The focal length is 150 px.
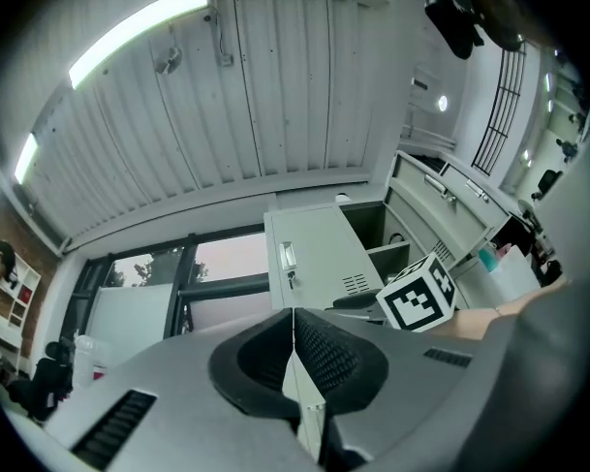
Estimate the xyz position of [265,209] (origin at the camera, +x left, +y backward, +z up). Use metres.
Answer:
(0.322, -1.595, 0.292)

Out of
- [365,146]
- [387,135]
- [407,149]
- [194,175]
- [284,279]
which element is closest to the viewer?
[284,279]

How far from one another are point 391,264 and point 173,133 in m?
2.004

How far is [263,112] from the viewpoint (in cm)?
110.4

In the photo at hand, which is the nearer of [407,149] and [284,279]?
[284,279]

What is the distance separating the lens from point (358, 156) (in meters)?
1.611

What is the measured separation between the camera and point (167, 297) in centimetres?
114.0

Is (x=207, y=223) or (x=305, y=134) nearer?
(x=305, y=134)

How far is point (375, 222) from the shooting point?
0.763 metres

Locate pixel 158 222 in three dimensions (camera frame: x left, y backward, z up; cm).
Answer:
(163.6, -137.0, 16.6)

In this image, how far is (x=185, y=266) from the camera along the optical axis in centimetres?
127.9

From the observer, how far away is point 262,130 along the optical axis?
1.221m

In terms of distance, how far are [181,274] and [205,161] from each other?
1182 millimetres

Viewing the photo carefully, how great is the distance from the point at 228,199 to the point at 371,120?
5.845 ft

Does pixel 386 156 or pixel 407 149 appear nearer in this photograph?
pixel 386 156

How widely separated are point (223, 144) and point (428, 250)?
173.7 centimetres

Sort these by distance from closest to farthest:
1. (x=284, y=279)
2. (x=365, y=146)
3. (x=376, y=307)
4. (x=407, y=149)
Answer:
(x=376, y=307) < (x=284, y=279) < (x=365, y=146) < (x=407, y=149)

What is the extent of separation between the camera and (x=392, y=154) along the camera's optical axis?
1349mm

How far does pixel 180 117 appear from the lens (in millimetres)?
907

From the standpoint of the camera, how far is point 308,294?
1.271 feet

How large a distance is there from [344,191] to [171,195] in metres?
2.068

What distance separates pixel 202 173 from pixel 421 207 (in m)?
1.848

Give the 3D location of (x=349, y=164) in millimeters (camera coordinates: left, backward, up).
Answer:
(-681, -1677, 900)
